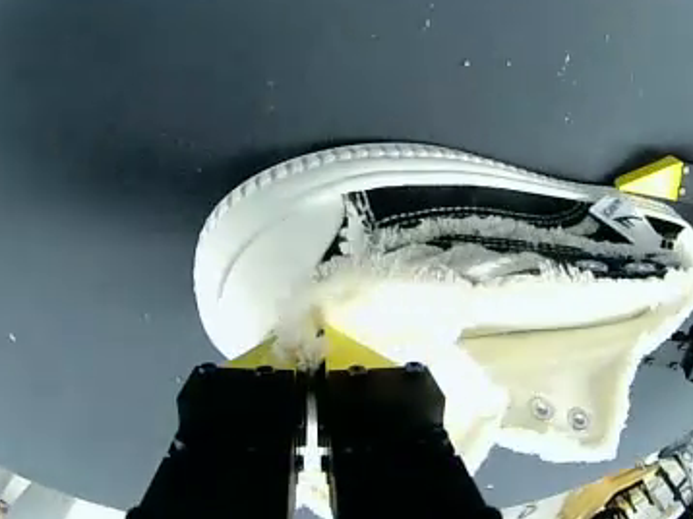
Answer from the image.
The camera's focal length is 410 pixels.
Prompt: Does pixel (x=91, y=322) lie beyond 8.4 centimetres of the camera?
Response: yes

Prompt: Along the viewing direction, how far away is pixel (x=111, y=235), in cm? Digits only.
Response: 17.3

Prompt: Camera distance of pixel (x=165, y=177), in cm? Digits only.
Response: 16.5

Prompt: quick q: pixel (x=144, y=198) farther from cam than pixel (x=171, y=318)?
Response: no

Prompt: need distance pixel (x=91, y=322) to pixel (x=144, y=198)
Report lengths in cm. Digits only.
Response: 8.4

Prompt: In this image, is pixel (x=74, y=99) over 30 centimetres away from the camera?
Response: no

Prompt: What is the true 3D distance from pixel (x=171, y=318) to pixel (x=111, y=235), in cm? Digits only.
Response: 5.2

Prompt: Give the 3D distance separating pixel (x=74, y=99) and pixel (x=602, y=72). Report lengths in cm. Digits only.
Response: 25.7

